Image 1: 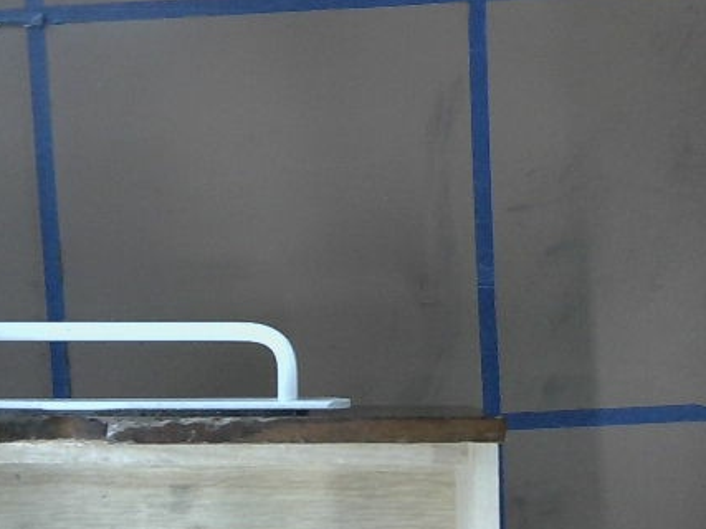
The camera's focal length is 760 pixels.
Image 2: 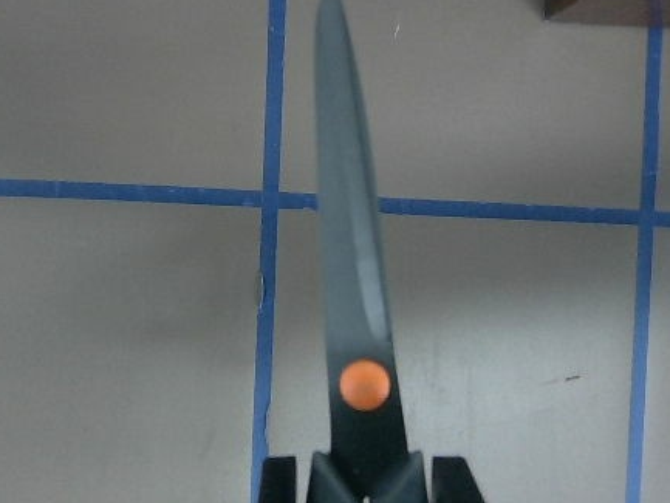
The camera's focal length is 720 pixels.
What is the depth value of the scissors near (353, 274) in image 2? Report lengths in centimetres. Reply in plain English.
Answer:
Roughly 15.2 centimeters.
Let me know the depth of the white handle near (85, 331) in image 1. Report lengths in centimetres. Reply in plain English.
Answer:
It's 29.8 centimeters away.
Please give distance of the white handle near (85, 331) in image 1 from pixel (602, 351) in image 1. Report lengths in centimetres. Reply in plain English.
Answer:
Just about 28.2 centimeters.
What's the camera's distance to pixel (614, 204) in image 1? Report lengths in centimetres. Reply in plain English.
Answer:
It's about 43.1 centimeters away.
